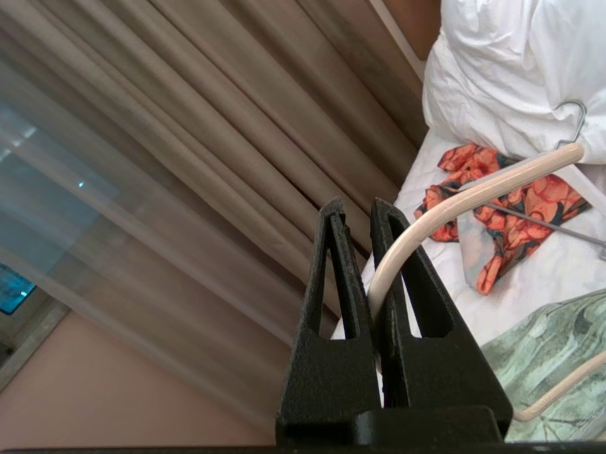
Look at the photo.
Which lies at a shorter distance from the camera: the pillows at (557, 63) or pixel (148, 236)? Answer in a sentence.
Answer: Between the pillows at (557, 63) and pixel (148, 236), the one more in the foreground is the pillows at (557, 63).
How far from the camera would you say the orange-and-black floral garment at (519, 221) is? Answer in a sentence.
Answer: The distance between the lens and the orange-and-black floral garment at (519, 221) is 30 inches.
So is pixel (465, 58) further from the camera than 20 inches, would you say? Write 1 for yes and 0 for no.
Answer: 1
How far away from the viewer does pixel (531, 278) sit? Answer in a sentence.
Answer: The photo places pixel (531, 278) at a depth of 27 inches.
